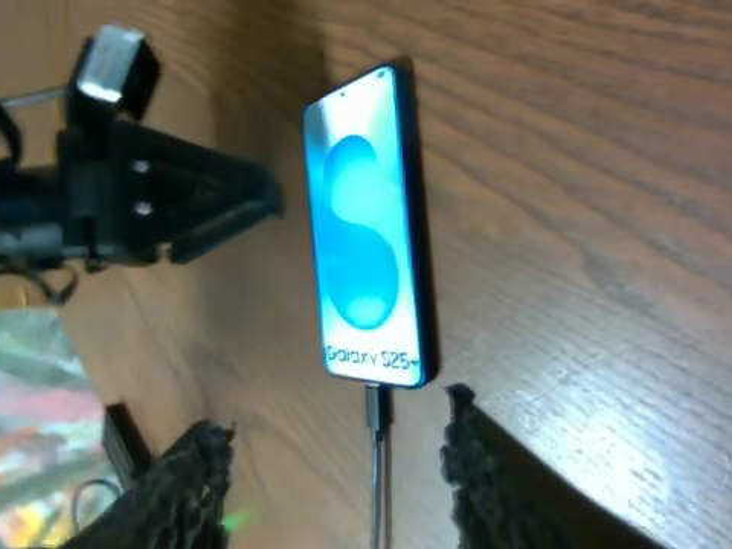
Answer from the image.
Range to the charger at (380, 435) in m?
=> The picture puts the charger at (380, 435) at a depth of 0.267 m.
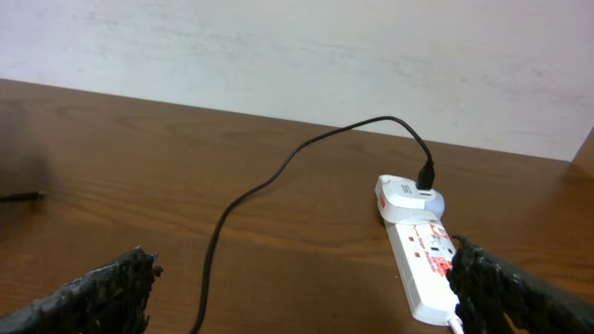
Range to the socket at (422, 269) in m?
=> The picture puts the socket at (422, 269) at a depth of 0.280 m.
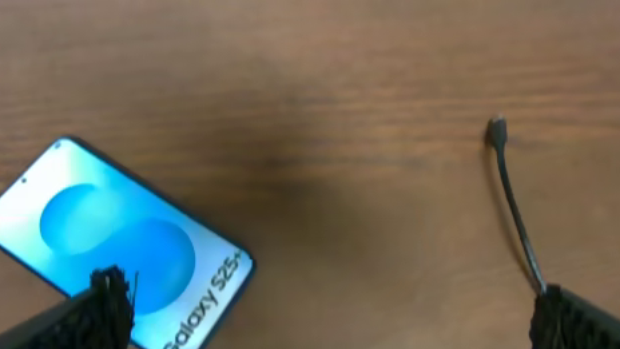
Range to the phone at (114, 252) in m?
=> The picture puts the phone at (114, 252) at a depth of 0.264 m.
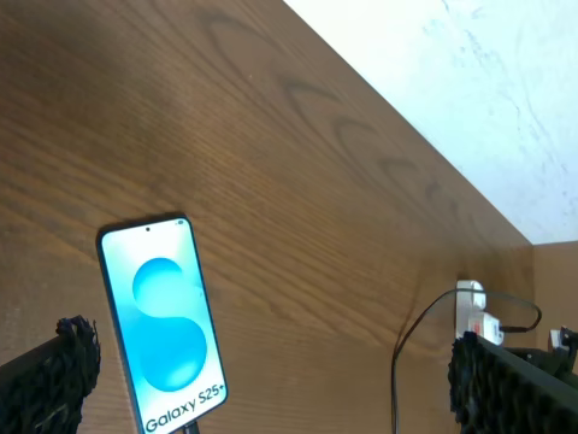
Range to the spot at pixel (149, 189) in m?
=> The picture puts the spot at pixel (149, 189) at a depth of 0.307 m.
